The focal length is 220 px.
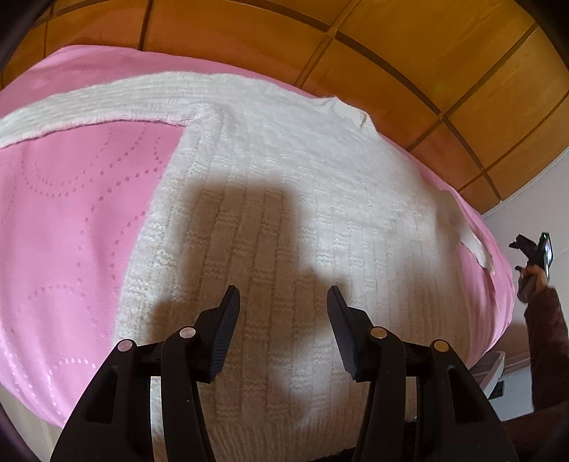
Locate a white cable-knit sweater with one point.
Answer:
(285, 185)

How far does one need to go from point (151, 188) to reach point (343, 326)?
0.157 m

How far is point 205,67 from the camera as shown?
0.917 feet

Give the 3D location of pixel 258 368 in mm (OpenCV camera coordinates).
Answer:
(-13, 75, 106)

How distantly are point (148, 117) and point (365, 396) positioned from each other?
0.308 metres

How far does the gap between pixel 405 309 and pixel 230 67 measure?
454 mm

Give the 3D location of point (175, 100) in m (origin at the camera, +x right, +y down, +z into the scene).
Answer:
(-0.115, -0.146, 0.183)

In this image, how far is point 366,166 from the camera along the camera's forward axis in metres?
0.253

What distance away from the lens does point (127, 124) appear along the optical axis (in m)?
0.156

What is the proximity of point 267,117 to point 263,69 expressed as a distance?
25.6cm

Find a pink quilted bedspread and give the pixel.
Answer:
(71, 220)

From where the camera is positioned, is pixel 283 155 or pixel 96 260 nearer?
pixel 96 260

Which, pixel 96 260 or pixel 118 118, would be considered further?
pixel 118 118

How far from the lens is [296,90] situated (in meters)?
0.364

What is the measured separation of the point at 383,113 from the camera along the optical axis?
0.439 meters

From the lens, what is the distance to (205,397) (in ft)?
0.283

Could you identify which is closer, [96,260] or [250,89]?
[96,260]

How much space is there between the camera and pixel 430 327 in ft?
0.561

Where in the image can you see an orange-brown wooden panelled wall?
(409, 46)

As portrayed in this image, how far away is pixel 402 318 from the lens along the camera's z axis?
6.36 inches
